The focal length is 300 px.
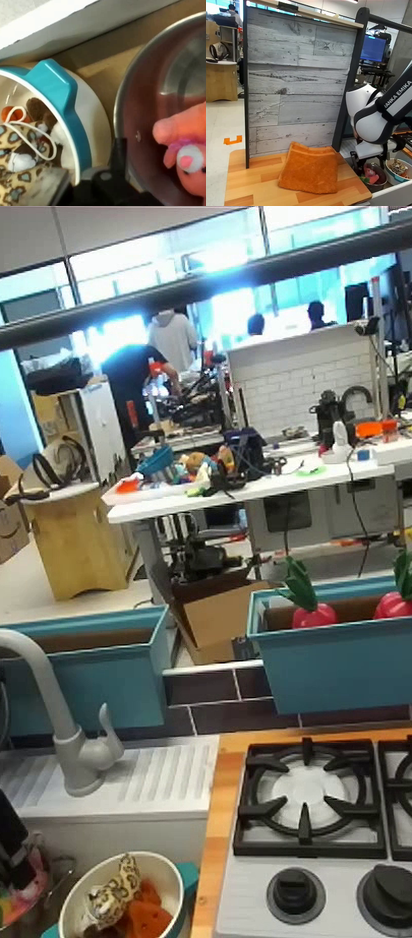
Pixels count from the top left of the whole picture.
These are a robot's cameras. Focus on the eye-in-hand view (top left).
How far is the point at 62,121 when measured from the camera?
0.207 m

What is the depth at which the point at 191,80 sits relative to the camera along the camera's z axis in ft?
0.638

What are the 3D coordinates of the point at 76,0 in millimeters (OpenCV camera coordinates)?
(-13, -53, 165)

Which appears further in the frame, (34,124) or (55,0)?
(34,124)

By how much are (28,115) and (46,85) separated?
0.174 feet

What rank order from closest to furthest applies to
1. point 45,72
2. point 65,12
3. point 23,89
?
1. point 65,12
2. point 45,72
3. point 23,89

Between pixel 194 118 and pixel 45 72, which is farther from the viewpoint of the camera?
pixel 45 72

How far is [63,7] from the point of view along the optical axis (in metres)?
0.170

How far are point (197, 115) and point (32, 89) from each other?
110mm

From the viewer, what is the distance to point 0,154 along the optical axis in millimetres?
218

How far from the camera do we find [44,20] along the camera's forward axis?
0.583 feet

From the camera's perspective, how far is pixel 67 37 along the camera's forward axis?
8.67 inches

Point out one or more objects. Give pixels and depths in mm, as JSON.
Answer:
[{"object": "leopard-spotted toy", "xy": [14, 147], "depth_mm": 219}]

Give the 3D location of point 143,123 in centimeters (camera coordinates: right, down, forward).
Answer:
(2.7, 1.3, 19.7)

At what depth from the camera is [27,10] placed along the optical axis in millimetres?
914

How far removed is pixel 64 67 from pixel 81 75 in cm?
1.7

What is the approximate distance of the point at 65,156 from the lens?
0.782ft
